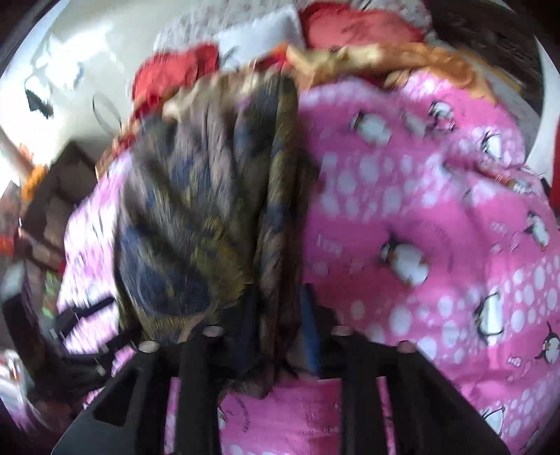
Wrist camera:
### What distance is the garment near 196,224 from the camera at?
147mm, roughly.

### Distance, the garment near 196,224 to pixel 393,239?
Roughly 155mm.

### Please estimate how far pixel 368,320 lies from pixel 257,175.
Roughly 135mm in a straight line.

